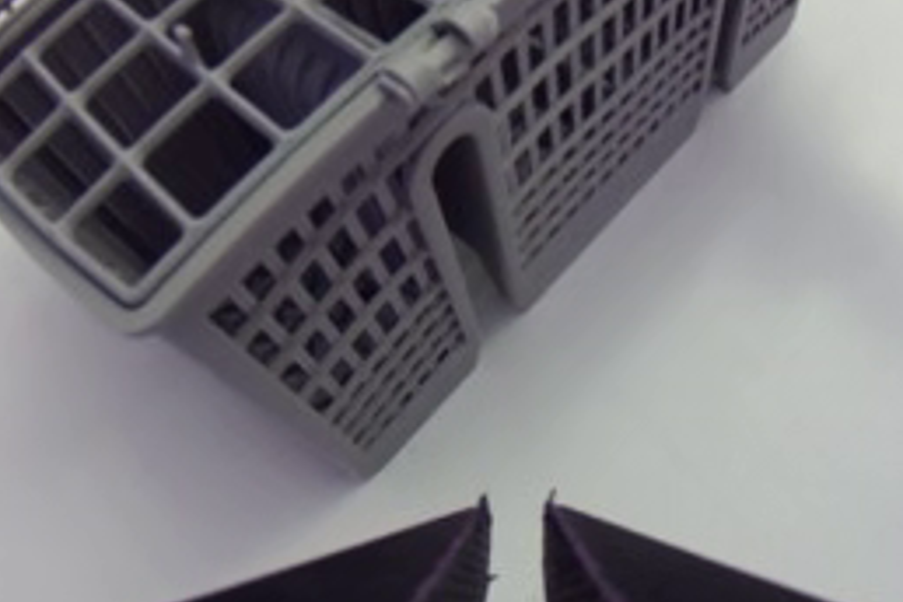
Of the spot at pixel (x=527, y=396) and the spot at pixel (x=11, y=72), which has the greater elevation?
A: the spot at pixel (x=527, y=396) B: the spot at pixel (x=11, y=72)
B

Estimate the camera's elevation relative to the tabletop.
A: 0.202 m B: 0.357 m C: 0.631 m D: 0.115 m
A

